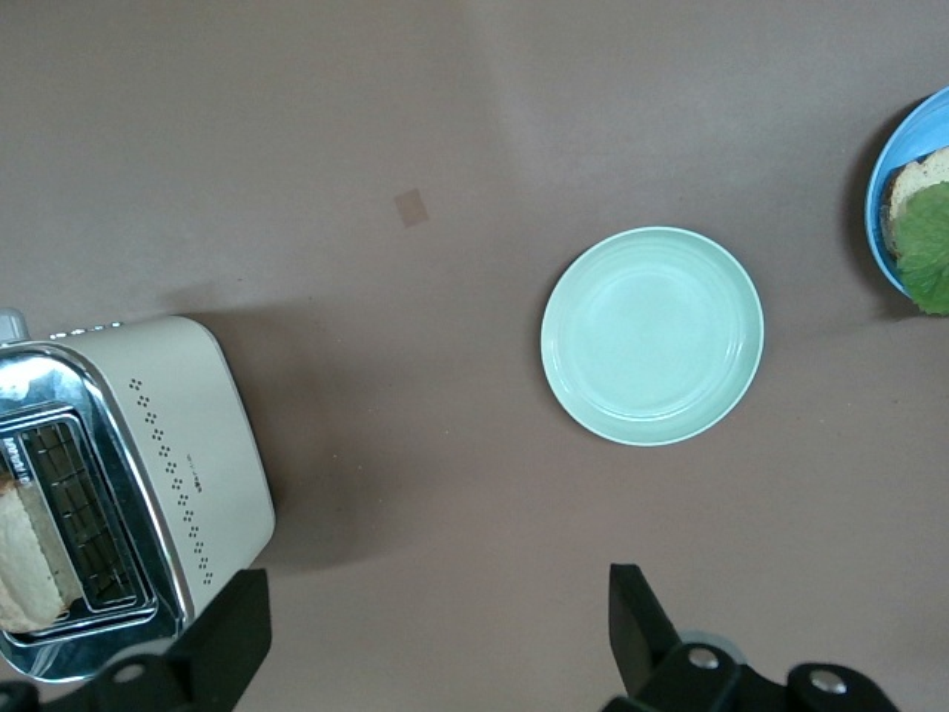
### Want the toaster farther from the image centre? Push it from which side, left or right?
right

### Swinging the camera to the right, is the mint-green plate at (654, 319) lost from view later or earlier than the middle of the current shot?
later

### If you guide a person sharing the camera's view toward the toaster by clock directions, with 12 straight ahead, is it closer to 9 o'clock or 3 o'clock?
9 o'clock

